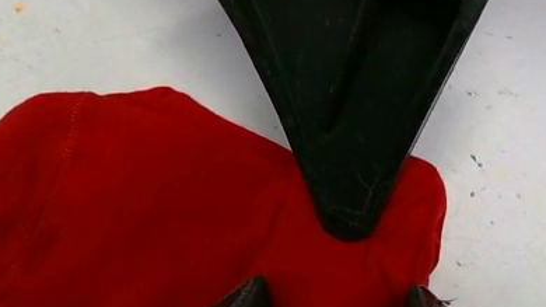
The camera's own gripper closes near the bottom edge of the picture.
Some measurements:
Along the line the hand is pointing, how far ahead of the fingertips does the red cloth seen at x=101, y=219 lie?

16 mm

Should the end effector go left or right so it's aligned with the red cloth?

left

